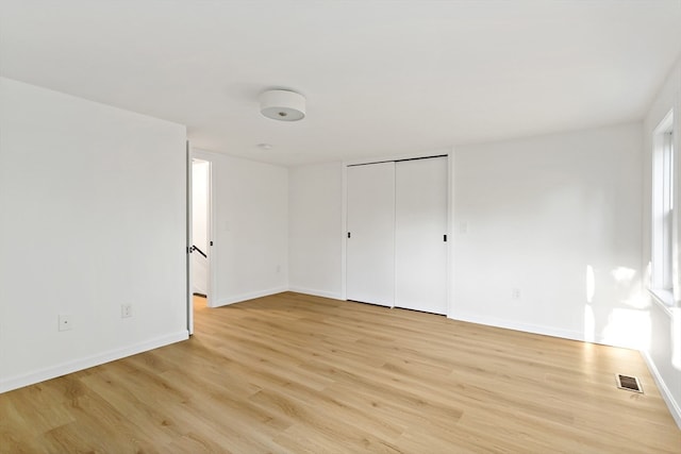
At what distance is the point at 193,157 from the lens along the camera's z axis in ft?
14.7

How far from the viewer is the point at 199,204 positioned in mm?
5723

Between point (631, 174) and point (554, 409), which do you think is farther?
point (631, 174)

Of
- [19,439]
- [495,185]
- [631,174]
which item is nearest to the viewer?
[19,439]

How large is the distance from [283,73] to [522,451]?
2.63 metres

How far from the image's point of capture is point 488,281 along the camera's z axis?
4.01m

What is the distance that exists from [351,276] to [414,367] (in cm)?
254

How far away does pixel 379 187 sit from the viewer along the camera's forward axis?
196 inches

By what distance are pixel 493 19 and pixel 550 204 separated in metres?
2.66

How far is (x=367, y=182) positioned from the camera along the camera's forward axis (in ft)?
16.7

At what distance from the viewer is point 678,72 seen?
2.00 metres

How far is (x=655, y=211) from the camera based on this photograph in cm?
269

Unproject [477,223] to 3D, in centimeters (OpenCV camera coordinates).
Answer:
(169, -4, 409)

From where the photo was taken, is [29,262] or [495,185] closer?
[29,262]

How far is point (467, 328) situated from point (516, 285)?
0.75 m

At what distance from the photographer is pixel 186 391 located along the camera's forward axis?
2.38 m

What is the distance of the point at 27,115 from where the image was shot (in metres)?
2.43

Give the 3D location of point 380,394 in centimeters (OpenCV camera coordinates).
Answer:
(28, 120, 235)

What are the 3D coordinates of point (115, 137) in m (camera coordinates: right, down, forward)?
(-1.98, -0.79, 2.91)

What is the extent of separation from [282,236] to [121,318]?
309 cm

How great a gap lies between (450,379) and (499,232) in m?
2.03

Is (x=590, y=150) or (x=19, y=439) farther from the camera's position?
(x=590, y=150)

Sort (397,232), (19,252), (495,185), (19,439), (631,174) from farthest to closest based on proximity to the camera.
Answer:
(397,232), (495,185), (631,174), (19,252), (19,439)
